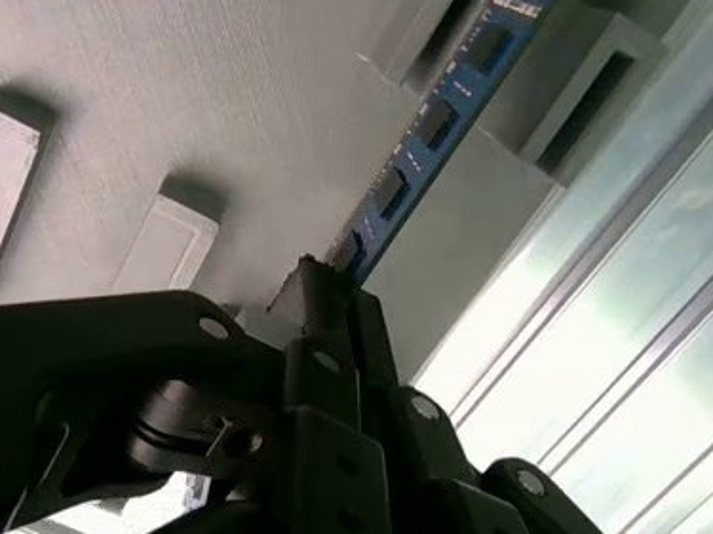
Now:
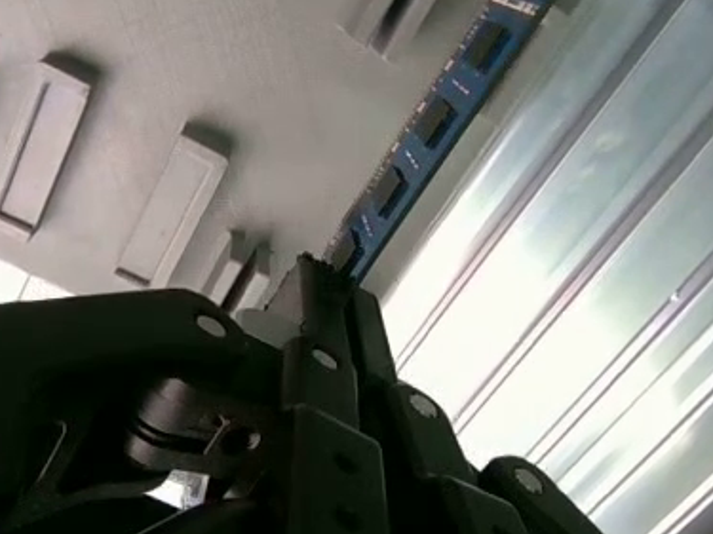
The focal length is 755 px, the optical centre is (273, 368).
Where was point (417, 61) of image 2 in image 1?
hidden
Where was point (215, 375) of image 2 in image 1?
on the gripper
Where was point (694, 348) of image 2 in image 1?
out of view
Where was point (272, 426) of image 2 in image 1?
on the gripper
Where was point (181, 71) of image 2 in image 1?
[160, 111]
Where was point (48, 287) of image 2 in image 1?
out of view
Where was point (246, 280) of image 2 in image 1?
hidden
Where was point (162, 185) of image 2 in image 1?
[136, 253]
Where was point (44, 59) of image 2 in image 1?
out of view
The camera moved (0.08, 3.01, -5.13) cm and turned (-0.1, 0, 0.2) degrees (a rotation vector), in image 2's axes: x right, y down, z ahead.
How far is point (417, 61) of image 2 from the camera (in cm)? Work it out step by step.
In image 1: hidden, so can't triangulate
Depth ≈ 23.6 cm
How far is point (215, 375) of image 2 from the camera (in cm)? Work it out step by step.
In image 1: it moves with the camera, so can't triangulate
Depth ≈ 11.0 cm
